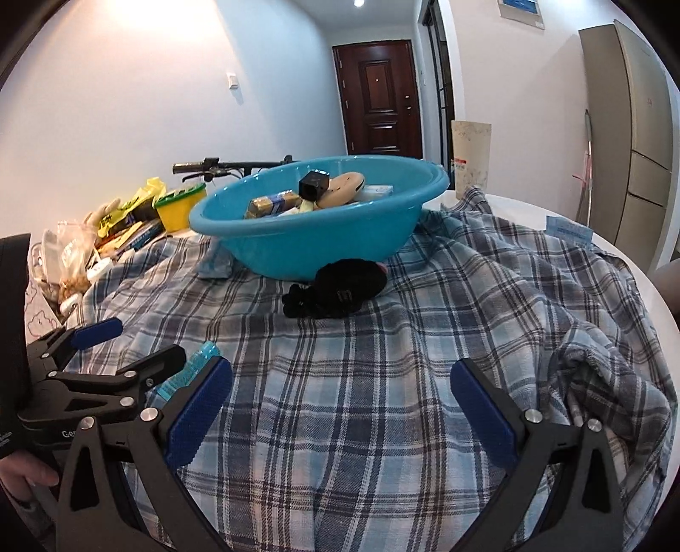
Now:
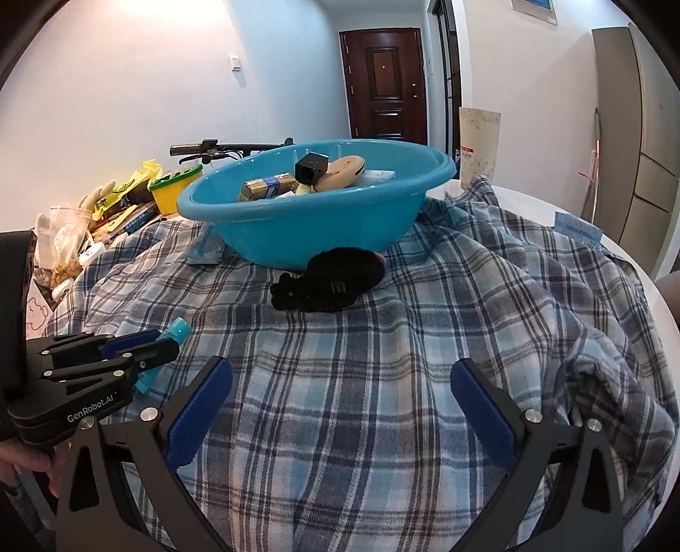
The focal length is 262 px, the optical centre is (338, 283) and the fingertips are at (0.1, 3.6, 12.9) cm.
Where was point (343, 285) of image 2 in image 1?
[350, 293]
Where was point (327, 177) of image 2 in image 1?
[328, 193]
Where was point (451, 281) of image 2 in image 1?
[448, 285]
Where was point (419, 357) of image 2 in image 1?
[422, 354]
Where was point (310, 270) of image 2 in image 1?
[317, 280]
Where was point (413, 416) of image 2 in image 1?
[419, 406]
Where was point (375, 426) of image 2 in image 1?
[385, 418]
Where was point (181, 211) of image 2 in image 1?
[193, 227]
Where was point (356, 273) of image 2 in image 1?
[361, 282]
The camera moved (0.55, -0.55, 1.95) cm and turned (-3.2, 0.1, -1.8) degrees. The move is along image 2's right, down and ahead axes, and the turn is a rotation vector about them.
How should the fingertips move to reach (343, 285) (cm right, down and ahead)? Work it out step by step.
In image 1: (350, 293)
Lens distortion: small
Corrected for the turn = (350, 293) rotated by (3.2, -0.1, 1.8) degrees = (349, 279)
Disparity in x = 349 - 343 = 6 px, too small to triangulate
Estimated depth ≈ 21.7 cm
Right of the camera = (x - centre x) × depth / focal length = (343 - 338) × 21.7 / 262 = 0.4 cm
Down from the camera = (y - centre y) × depth / focal length = (285 - 283) × 21.7 / 262 = 0.2 cm
From the fingertips = (right, down, depth) - fingertips = (0.4, 0.2, 21.7) - (0.1, 3.6, 12.9) = (0.3, -3.4, 8.8) cm
If I closed now, would that point be between the fingertips? no
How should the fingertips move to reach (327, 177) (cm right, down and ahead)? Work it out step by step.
In image 1: (328, 193)
Lens distortion: small
Corrected for the turn = (328, 193) rotated by (3.2, -0.1, 1.8) degrees = (330, 176)
Disparity in x = 330 - 327 = 3 px, too small to triangulate
Estimated depth ≈ 32.8 cm
Right of the camera ≈ -1.6 cm
Down from the camera ≈ -14.2 cm
From the fingertips = (right, down, depth) - fingertips = (-1.6, -14.2, 32.8) - (0.1, 3.6, 12.9) = (-1.7, -17.8, 19.9) cm
If I closed now, would that point be between the fingertips? no
